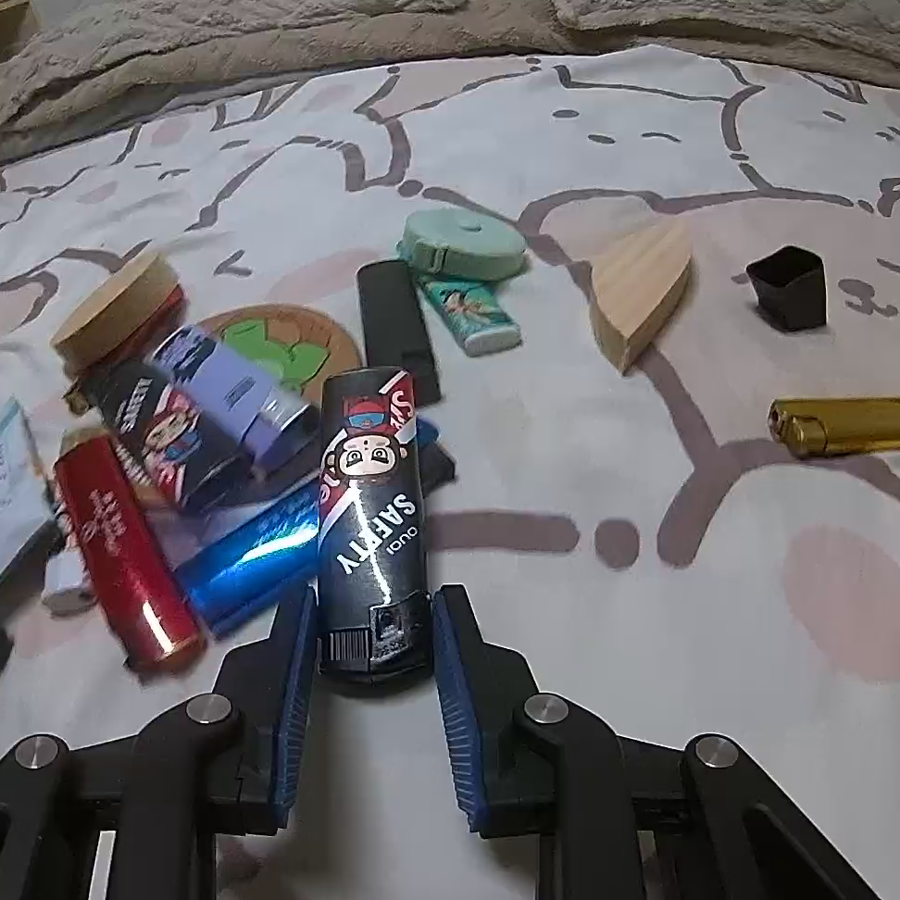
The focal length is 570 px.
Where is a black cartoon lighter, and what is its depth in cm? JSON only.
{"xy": [370, 522], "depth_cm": 12.8}
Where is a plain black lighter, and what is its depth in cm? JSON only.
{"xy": [393, 323], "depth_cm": 19.2}
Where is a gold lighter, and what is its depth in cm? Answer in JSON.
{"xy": [863, 426], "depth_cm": 12.7}
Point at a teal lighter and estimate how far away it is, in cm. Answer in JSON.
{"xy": [472, 313], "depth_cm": 19.1}
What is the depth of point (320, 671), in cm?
11.8
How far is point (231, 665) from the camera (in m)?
0.09
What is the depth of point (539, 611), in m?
0.12
